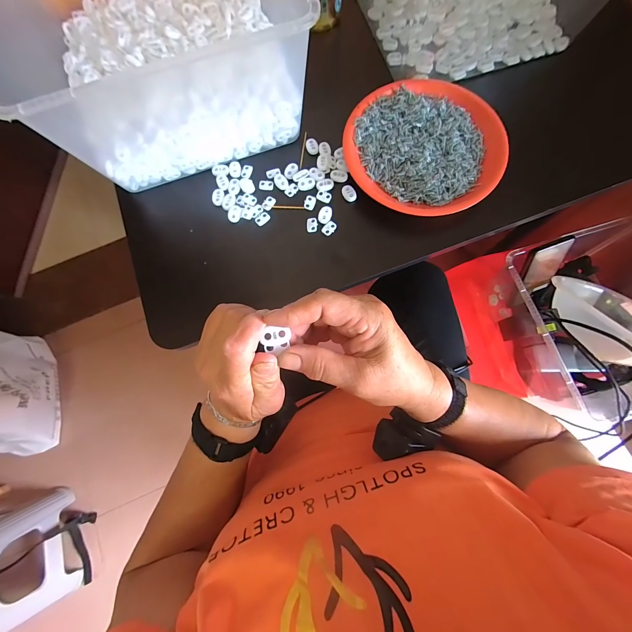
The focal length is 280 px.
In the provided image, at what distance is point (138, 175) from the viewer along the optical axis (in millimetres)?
361

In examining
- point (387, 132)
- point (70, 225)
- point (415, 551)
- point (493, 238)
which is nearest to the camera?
point (415, 551)

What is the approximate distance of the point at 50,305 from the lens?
1164mm

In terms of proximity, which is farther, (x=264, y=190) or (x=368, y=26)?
(x=368, y=26)

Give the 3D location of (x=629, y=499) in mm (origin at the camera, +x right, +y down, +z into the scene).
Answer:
(211, 123, 191)

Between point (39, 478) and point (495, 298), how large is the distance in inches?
61.65

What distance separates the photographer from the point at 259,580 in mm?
183

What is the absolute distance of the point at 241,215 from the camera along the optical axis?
36.4cm

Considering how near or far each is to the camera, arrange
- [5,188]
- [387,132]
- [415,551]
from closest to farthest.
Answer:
1. [415,551]
2. [387,132]
3. [5,188]

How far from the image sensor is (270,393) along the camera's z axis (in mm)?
215

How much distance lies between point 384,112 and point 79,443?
4.678 feet

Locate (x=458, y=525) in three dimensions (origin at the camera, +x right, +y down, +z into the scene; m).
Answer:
(0.089, 0.131, 0.178)

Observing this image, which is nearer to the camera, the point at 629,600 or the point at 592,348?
the point at 629,600

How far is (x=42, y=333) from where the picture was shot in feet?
4.006

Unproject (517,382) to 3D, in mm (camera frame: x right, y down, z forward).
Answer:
(409, 136, 579)

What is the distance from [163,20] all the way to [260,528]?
1.785 feet

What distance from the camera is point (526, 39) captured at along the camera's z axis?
39.8 cm

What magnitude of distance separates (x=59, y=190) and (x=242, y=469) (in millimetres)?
1638

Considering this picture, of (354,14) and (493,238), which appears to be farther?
(493,238)

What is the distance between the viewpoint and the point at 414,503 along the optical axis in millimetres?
198

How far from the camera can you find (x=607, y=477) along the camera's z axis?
0.212 m

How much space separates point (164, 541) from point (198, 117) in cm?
43.9

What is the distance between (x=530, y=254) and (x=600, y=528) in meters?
0.447
